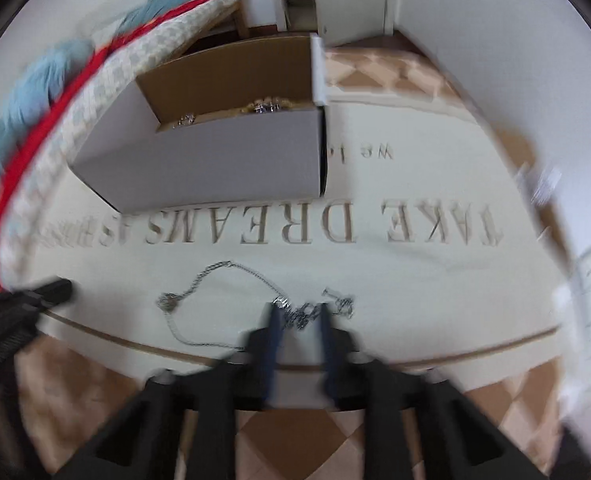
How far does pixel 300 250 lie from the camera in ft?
0.48

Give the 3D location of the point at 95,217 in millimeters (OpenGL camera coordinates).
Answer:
(-193, 24, -177)

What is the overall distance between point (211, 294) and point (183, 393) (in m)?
0.08

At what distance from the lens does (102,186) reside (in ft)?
0.45

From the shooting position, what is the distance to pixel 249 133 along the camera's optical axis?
4.29 inches

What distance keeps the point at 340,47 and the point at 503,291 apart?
366 millimetres

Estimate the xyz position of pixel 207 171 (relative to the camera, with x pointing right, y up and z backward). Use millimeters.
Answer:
(-52, 41, -134)

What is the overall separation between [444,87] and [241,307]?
334mm

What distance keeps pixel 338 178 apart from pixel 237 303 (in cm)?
10.6

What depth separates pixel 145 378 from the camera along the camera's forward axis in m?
0.12

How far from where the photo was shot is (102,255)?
0.16 metres

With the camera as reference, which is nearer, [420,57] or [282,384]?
[282,384]

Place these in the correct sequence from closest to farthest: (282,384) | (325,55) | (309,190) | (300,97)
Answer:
(282,384) → (309,190) → (300,97) → (325,55)

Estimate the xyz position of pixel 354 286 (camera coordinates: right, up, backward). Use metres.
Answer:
(0.033, -0.026, -0.133)

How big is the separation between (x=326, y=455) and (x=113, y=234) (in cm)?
22.4

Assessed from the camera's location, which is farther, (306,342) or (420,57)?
(420,57)

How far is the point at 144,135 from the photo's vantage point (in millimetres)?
197

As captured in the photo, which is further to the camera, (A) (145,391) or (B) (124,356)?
(B) (124,356)

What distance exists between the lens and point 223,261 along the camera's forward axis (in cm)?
14.7

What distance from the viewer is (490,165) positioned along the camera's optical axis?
166mm

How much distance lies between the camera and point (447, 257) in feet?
0.44

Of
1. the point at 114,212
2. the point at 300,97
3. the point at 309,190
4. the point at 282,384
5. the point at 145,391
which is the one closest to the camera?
the point at 145,391
